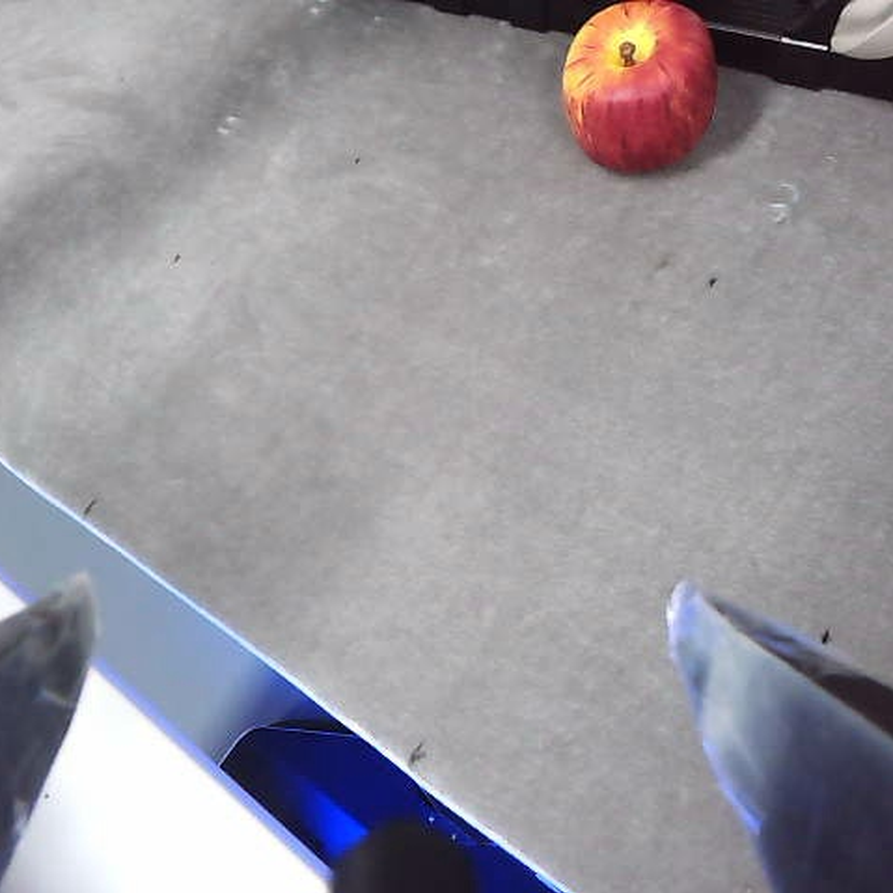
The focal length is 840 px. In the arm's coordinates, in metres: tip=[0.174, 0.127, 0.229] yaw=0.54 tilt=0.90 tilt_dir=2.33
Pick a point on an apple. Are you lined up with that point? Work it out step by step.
Apple: at (642, 84)
Going straight down, the gripper lands at: (537, 783)
Offset right in the picture: about 0.075 m
Offset up in the picture: about 0.275 m
Picture right, in the arm's axes = (cos(yaw), sin(yaw)) = (cos(0.54), sin(0.54)) = (0.858, 0.514)
Picture up, in the arm's axes = (-sin(yaw), cos(yaw)) = (-0.514, 0.858)
Move = offset right * picture right + offset up * picture up = 0.075 * (0.858, 0.514) + 0.275 * (-0.514, 0.858) = (-0.077, 0.275) m
New position = tip + move = (0.174, 0.127) + (-0.077, 0.275) = (0.097, 0.402) m
Length of the move = sqrt((-0.077)^2 + 0.275^2) = 0.286 m
Lined up (within 0.02 m)? 0.286 >= 0.02, so no
